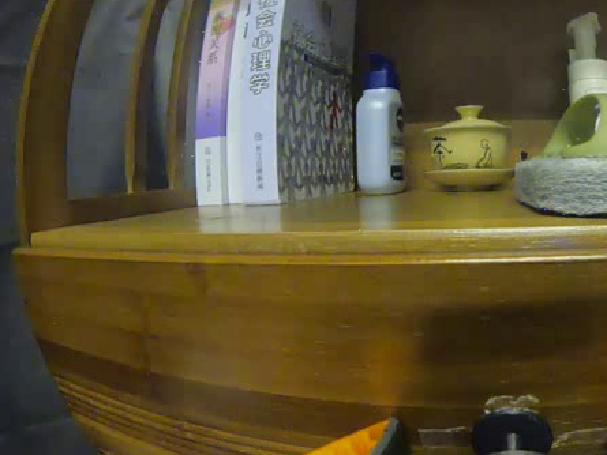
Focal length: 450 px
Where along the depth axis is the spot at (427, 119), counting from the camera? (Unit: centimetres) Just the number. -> 48.1
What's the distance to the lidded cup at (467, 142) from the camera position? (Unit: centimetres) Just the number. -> 33.9
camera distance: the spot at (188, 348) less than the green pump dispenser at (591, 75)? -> yes
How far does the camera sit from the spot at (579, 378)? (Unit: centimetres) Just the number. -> 11.3
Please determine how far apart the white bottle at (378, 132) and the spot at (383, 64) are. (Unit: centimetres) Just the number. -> 7.5
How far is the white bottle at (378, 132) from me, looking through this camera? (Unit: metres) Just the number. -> 0.367
